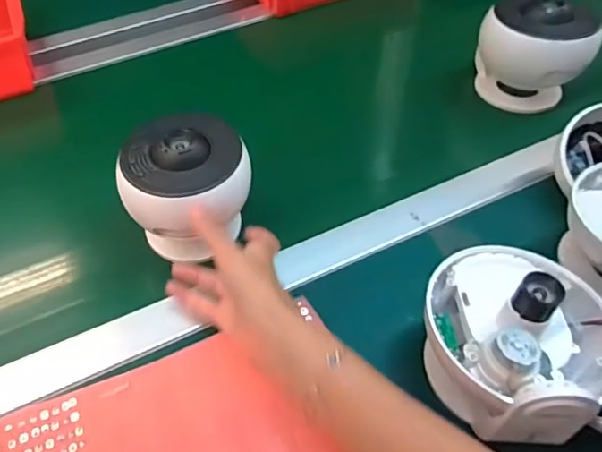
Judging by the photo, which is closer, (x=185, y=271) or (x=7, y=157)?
(x=185, y=271)

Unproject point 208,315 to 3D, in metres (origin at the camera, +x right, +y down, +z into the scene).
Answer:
(-0.078, 0.071, 0.428)

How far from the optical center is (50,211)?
2.646 ft

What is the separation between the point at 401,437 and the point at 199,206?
200 mm

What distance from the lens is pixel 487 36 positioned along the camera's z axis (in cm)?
60.3

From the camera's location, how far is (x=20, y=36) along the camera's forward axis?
1.958 ft

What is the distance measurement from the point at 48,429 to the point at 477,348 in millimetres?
299

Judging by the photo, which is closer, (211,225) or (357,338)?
(211,225)

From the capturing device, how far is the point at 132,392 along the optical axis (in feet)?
1.281

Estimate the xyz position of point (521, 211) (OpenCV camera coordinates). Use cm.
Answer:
(21.7, -1.8, 56.4)

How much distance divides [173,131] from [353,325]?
22.2 cm

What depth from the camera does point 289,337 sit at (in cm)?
34.9

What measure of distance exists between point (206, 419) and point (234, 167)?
0.626 feet

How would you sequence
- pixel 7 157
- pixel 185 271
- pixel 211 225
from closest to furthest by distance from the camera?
pixel 211 225, pixel 185 271, pixel 7 157

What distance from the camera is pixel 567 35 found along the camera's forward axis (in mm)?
576

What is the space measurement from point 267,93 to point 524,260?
657mm

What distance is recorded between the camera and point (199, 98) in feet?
2.968

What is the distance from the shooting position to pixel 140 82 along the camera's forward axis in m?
0.836

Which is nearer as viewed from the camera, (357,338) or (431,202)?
(357,338)

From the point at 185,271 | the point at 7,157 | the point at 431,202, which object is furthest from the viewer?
the point at 7,157

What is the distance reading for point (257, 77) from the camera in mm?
936

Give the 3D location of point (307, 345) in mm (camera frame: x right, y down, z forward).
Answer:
(1, 74, 348)
